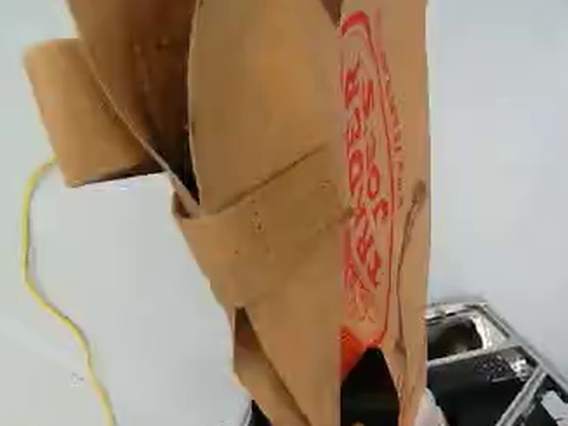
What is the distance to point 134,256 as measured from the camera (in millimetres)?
1064

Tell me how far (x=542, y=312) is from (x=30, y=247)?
4.252 feet

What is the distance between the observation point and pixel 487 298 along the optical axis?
0.983 metres

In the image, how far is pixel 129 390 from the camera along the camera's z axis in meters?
1.118

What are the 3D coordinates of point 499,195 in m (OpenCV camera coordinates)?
(0.507, -0.042, 0.946)

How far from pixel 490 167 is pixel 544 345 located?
48.2 centimetres

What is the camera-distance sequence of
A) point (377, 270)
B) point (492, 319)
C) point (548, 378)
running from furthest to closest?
point (492, 319)
point (548, 378)
point (377, 270)

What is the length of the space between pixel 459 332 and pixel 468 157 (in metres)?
0.407

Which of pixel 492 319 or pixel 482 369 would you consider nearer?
pixel 482 369

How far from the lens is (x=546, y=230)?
943 mm

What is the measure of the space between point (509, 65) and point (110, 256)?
1033 millimetres

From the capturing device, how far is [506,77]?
0.911 metres

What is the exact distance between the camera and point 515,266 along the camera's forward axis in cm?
96.3

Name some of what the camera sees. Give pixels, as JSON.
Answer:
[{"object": "bag", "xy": [289, 143]}]

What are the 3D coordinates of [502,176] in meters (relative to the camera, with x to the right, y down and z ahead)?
(0.509, -0.086, 0.939)

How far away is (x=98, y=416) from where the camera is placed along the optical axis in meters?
1.137

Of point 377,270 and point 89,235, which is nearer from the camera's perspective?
point 377,270

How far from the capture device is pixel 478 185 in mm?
949
